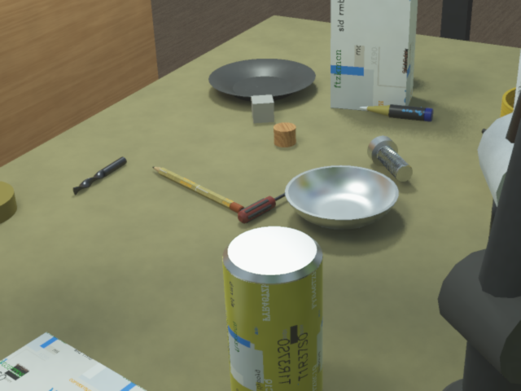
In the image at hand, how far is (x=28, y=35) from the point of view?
1.310 metres

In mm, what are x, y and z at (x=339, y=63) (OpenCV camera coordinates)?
(98, -162, 1032)

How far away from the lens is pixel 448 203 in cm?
84.0

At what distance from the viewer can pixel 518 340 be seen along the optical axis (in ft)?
1.523

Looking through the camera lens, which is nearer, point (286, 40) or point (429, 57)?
point (429, 57)

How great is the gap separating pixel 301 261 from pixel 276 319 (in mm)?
41

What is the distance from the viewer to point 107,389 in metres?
0.585

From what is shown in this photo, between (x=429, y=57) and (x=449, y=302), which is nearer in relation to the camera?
(x=449, y=302)

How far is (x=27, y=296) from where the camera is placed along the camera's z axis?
2.372ft

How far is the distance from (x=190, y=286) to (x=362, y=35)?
0.429 meters

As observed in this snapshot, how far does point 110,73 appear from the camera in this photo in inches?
59.14

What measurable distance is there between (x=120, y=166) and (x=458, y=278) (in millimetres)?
516

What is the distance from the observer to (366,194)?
0.845 meters

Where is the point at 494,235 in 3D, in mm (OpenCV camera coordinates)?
(132, 22, 473)

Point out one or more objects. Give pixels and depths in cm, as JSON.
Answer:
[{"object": "cube", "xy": [262, 108], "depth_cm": 102.2}, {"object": "pencil", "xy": [199, 190], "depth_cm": 86.8}]

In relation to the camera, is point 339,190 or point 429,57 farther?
point 429,57

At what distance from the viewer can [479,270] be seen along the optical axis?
0.496 m

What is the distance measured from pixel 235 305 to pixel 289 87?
0.617 meters
